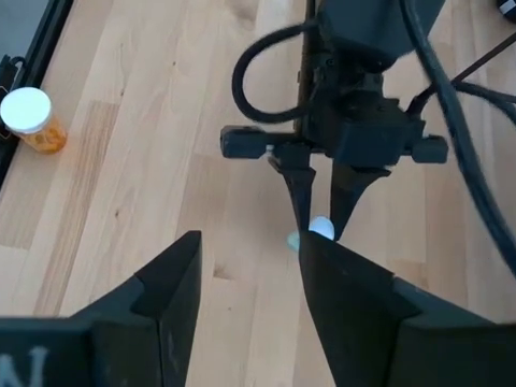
finger-to-white cap at pixel column 26, row 103 gap (mm): 304
